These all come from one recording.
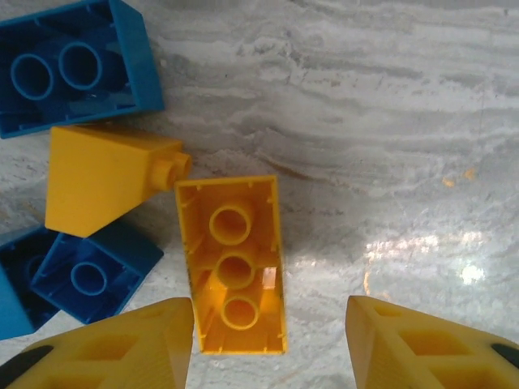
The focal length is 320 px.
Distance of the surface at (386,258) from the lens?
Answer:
Somewhere near 12.4 centimetres.
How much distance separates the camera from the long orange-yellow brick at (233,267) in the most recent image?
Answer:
About 11.0 centimetres.
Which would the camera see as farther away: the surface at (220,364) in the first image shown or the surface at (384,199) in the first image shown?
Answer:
The surface at (220,364) in the first image shown, I'd say.
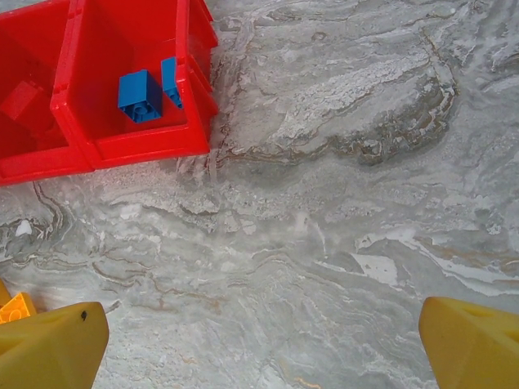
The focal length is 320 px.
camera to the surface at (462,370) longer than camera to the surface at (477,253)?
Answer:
No.
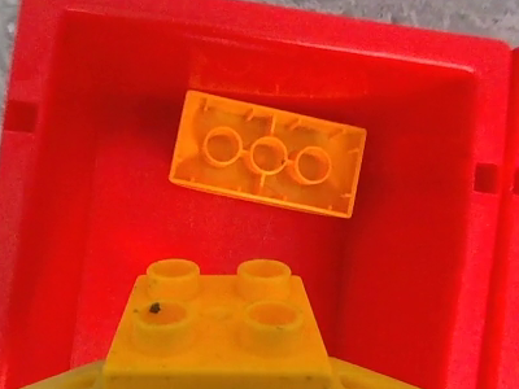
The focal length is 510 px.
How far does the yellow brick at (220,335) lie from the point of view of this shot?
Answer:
I'd estimate 7.3 centimetres.
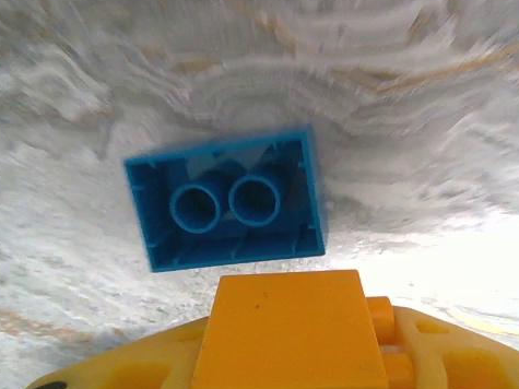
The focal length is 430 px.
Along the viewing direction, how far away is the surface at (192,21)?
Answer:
Maybe 12.1 centimetres.
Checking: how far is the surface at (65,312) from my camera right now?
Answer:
Close to 15.9 centimetres.
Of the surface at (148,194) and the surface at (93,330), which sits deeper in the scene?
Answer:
The surface at (93,330) lies farther out.
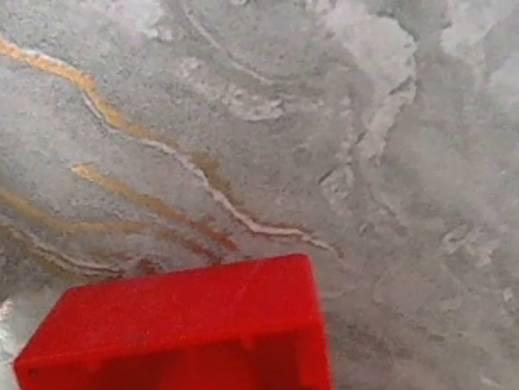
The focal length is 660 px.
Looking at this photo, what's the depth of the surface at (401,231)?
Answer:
The surface at (401,231) sits about 8.8 centimetres away.
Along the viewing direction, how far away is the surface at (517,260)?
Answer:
About 8.8 centimetres from the camera.
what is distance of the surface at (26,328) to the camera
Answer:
Estimated at 9.2 centimetres.
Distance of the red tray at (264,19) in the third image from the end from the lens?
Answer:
Roughly 12.2 centimetres.
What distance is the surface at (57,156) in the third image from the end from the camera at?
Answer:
It's 12.8 centimetres away.
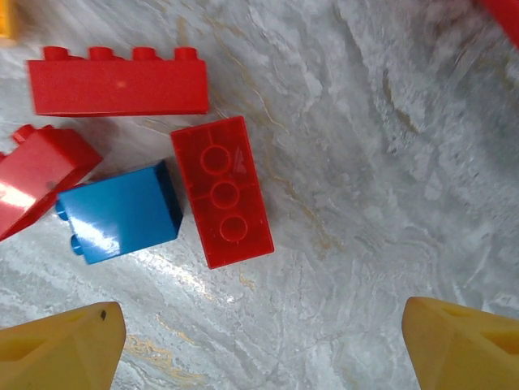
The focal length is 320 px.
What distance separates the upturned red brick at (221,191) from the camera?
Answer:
Depth: 14.2 centimetres.
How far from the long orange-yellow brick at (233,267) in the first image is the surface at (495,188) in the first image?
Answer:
9.8 centimetres
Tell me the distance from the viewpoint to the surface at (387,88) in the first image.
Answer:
I'd say 10.8 centimetres.
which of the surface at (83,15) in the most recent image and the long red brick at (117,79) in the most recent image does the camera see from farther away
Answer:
the surface at (83,15) in the most recent image
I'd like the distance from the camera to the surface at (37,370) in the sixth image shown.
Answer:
Approximately 6.0 centimetres.
